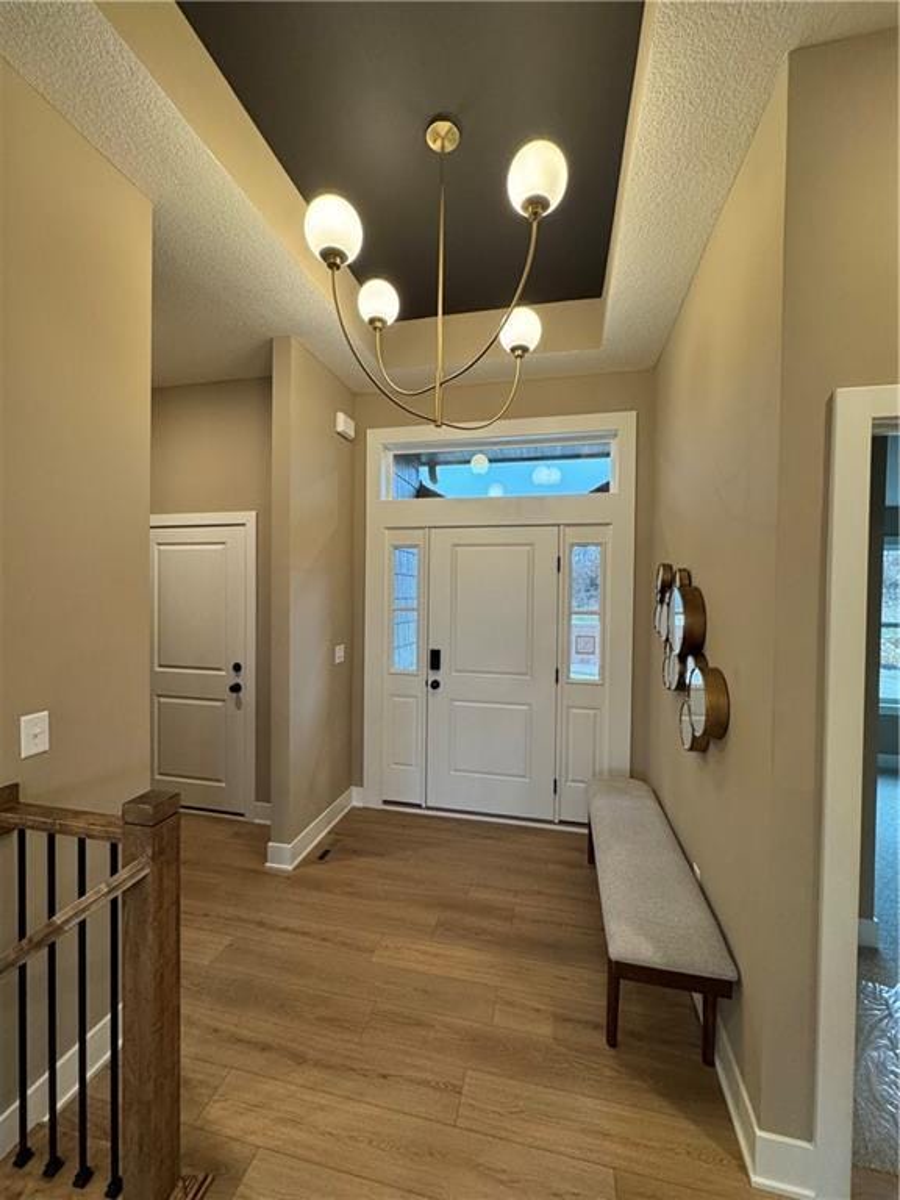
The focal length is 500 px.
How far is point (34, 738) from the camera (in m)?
1.477
